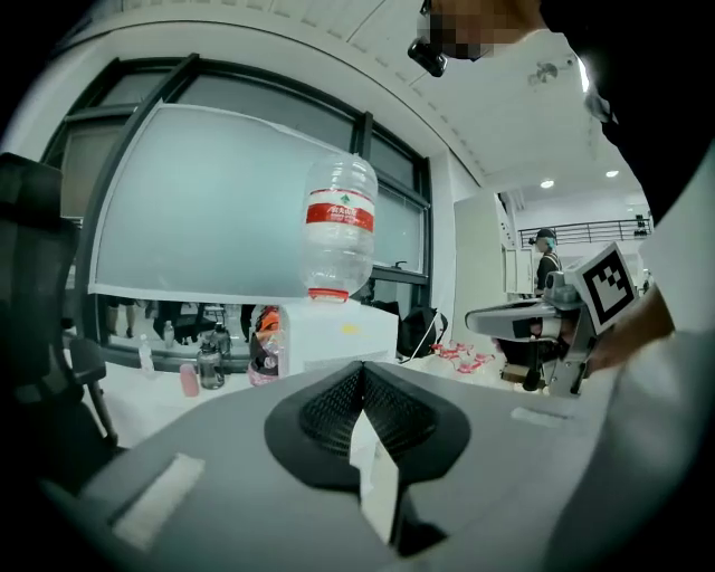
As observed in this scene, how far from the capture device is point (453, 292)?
1412 millimetres

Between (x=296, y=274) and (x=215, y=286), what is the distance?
470mm

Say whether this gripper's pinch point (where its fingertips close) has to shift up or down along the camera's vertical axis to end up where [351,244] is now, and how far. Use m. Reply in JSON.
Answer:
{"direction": "up", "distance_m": 0.157}

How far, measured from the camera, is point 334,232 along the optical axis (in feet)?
1.351

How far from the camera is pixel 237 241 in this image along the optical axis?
31.48 inches

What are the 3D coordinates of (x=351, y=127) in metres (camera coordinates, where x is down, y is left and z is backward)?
(-1.499, 0.073, -1.275)

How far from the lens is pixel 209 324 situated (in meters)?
0.819

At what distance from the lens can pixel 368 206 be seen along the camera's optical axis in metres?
0.446

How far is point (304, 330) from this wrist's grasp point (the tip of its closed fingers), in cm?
25.4

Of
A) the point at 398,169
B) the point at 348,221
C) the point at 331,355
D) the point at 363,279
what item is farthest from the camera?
the point at 398,169

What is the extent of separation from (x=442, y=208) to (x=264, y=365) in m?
1.943

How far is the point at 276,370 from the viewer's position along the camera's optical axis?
2.219 feet

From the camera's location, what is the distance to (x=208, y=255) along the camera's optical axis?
28.07 inches

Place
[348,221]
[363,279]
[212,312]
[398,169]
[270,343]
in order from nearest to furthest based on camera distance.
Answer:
[348,221]
[363,279]
[270,343]
[212,312]
[398,169]

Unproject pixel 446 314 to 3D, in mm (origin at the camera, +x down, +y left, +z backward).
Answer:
(270, -777, -1394)

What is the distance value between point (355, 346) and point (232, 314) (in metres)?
0.875

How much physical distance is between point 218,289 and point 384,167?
69.05 inches

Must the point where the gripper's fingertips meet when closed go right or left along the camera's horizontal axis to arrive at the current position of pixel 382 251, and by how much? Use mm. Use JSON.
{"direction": "right", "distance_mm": 186}

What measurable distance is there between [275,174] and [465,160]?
7.537 feet

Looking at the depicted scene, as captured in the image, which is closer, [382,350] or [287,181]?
[382,350]

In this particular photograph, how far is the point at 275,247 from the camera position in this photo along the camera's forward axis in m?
0.925

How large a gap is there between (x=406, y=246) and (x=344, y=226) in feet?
4.053

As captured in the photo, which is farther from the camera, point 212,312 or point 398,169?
point 398,169

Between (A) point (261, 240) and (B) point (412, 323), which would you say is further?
(B) point (412, 323)

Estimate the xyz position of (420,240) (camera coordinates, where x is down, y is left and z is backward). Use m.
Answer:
(-0.446, -0.631, -1.645)

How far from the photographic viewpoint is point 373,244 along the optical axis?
1.613 ft

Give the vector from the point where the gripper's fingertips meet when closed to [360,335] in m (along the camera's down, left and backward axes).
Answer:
(0.070, 0.005, -0.282)
